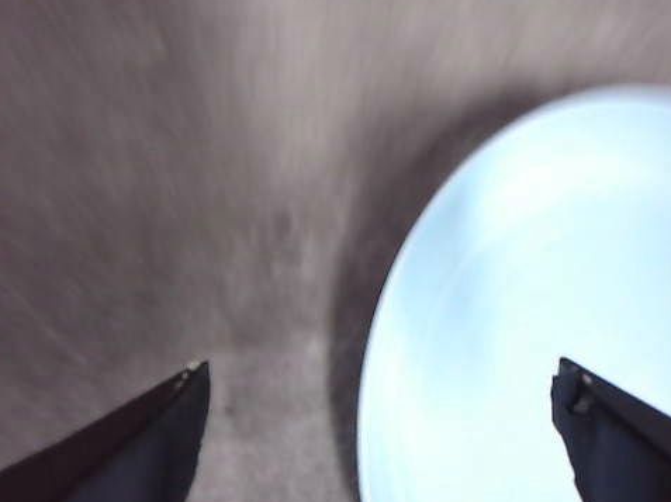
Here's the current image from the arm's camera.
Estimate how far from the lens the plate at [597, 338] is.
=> 210mm
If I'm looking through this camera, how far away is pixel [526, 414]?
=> 200mm
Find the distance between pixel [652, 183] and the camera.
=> 217mm
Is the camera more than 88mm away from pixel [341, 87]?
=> yes
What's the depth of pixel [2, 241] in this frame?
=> 170mm
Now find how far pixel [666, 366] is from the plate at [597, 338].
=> 30mm
